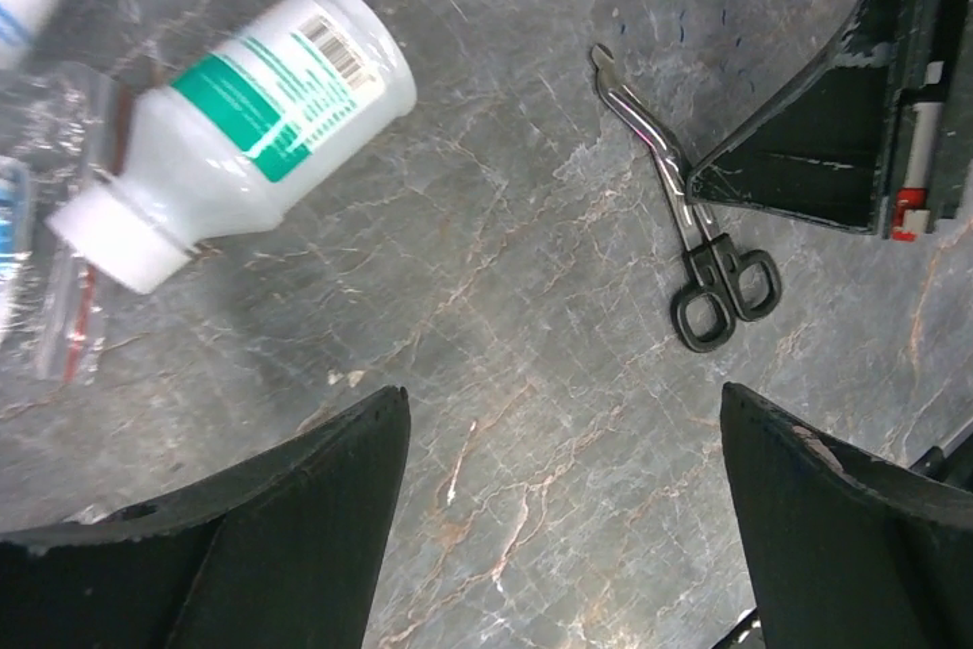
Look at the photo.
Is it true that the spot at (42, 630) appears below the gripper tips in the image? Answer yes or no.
yes

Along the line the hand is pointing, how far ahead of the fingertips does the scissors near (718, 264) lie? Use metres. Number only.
0.116

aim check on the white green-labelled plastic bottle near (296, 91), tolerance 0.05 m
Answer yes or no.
no

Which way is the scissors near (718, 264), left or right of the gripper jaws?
right

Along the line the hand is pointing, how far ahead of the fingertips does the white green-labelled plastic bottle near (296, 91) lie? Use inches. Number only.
2.7

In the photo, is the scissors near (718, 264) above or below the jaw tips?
above

